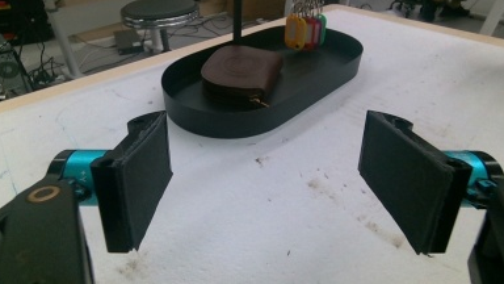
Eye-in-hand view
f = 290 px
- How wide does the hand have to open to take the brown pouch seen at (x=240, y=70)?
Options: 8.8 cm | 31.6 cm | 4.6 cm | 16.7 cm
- 8.8 cm
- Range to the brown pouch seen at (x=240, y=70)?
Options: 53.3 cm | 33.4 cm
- 33.4 cm
